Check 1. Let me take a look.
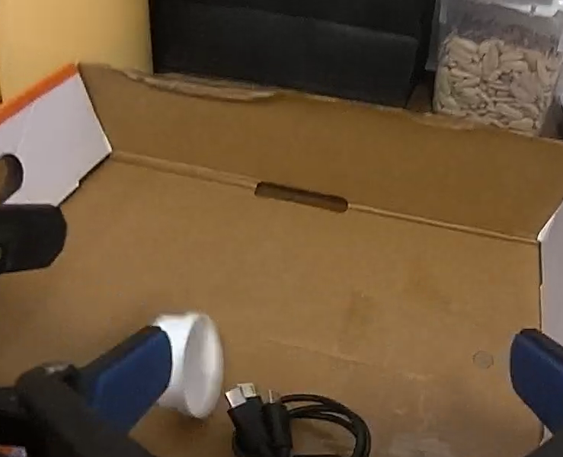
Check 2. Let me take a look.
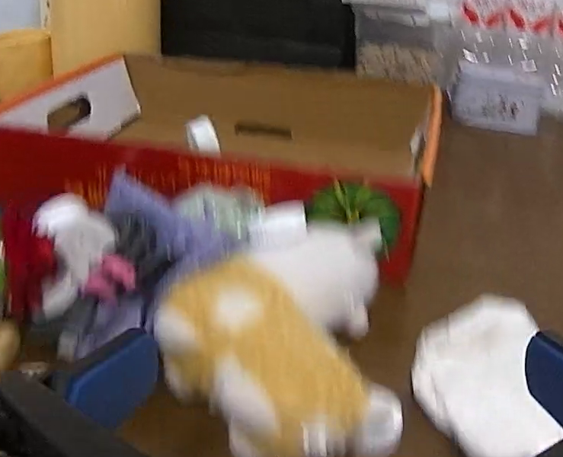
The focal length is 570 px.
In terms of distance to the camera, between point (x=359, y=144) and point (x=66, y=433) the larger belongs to point (x=359, y=144).
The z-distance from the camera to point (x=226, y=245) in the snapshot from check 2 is 25 cm.
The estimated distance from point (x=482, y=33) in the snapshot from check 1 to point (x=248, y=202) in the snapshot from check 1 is 23 cm.
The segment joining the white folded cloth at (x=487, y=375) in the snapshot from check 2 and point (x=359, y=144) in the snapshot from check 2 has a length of 32 cm.
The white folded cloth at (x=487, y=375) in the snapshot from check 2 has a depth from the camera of 26 cm.
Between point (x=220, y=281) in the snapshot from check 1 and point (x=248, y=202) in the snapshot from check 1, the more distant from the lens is point (x=248, y=202) in the snapshot from check 1.
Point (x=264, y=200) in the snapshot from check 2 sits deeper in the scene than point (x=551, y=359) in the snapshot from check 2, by 22 cm.
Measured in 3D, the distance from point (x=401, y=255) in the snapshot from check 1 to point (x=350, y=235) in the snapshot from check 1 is 3 cm.
